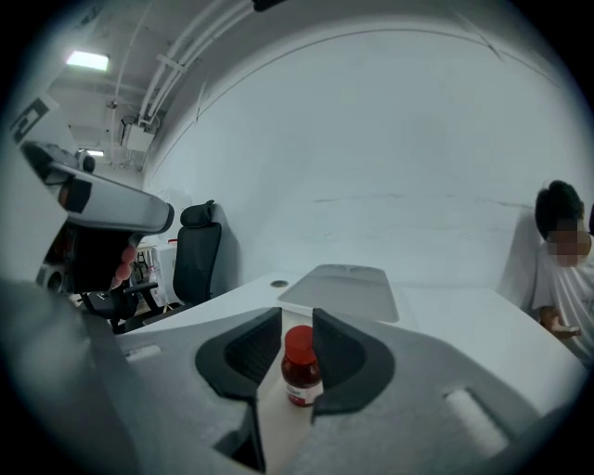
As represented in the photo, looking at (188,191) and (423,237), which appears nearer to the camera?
(423,237)

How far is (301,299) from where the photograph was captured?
9.36 inches

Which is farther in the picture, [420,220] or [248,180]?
[248,180]

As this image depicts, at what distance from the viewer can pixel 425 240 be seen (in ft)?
1.242

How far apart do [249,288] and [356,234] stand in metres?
0.431

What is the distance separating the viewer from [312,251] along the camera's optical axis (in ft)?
1.858

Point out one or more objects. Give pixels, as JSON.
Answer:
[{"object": "small bottle", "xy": [302, 371]}]

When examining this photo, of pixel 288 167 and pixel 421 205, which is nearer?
pixel 421 205

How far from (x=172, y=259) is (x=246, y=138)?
999mm

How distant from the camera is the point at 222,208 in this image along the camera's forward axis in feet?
2.646

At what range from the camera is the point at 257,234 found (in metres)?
0.688

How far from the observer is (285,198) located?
60.2 centimetres

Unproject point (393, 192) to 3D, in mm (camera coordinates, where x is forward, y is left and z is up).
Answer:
(414, -327, 152)

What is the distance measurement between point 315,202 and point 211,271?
667 mm

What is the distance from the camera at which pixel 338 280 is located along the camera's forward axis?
1.031ft

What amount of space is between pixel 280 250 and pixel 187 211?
2.512ft

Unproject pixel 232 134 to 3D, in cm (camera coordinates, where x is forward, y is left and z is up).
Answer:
(73.8, 42.5, 66.5)

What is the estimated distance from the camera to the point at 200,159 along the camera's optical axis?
929mm
